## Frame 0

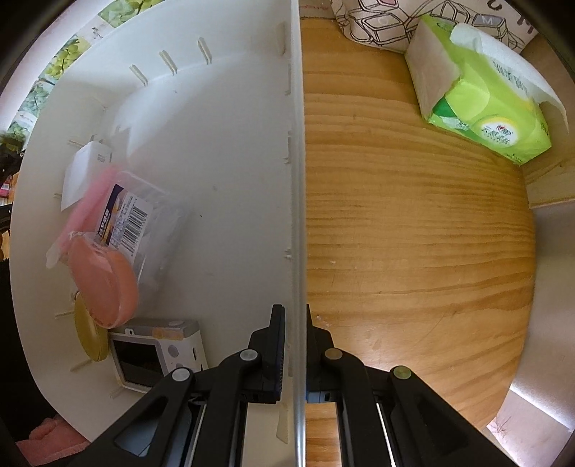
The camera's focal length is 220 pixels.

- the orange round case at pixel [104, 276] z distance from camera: 9.5 centimeters.
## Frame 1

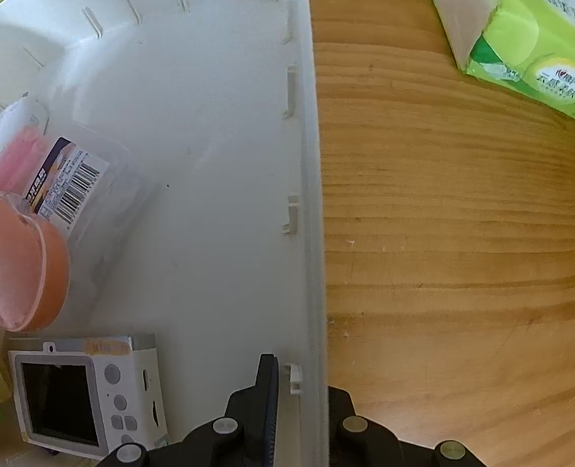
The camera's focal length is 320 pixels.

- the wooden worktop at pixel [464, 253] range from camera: 14.6 centimeters.
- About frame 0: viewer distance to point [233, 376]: 6.5 centimeters.
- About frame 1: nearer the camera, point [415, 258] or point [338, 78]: Point [415, 258].
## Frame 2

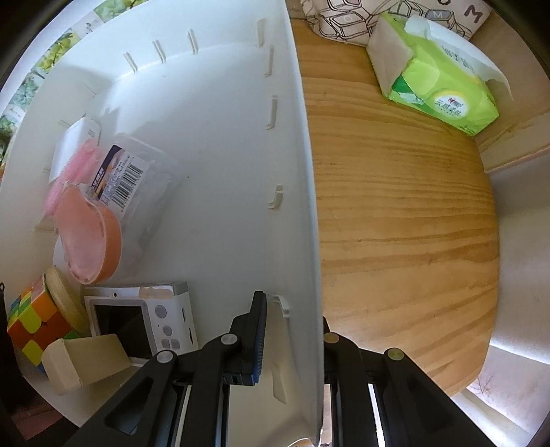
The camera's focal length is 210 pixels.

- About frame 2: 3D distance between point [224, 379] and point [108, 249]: 8.9 centimeters.
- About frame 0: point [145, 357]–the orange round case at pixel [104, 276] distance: 7.1 centimeters.
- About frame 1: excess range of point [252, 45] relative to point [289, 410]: 5.7 centimeters.
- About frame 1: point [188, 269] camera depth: 14.4 centimeters.
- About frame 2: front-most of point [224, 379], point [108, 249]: Point [224, 379].
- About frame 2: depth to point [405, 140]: 16.0 centimeters.
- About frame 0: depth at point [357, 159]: 14.7 centimeters.
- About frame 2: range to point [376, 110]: 16.0 centimeters.
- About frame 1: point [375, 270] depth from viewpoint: 14.6 centimeters.
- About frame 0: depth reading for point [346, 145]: 14.7 centimeters.
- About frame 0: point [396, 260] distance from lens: 14.5 centimeters.
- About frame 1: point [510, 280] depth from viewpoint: 14.1 centimeters.
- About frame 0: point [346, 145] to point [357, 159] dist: 1.3 centimeters.
